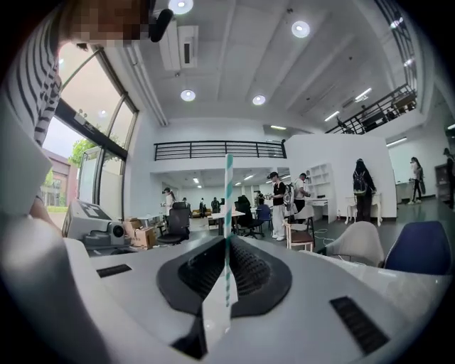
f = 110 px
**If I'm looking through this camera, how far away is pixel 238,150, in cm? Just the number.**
444

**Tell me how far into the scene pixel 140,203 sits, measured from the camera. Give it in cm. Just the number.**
279

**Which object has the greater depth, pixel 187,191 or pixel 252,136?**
pixel 187,191

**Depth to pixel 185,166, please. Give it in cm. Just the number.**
380

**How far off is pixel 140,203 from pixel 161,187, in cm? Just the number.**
170

